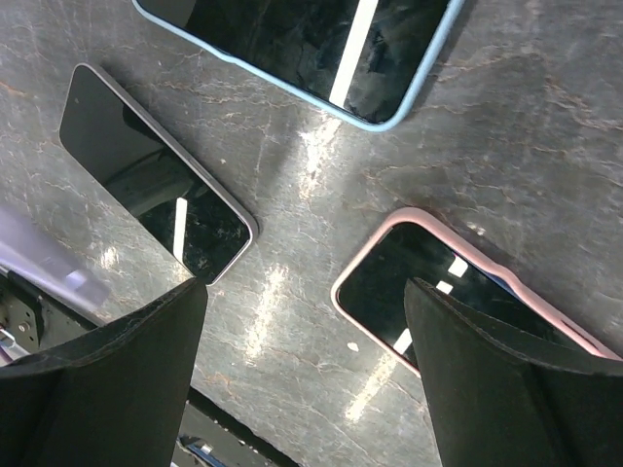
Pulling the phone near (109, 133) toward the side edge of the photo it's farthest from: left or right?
Right

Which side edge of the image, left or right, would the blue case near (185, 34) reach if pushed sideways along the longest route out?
Right

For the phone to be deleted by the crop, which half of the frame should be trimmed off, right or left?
Left

